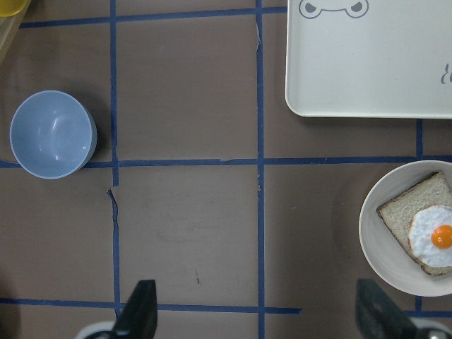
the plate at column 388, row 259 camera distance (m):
0.502
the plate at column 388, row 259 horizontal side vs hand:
right
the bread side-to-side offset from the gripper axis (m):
0.237 right
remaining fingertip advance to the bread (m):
0.324
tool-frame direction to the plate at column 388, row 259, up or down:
down
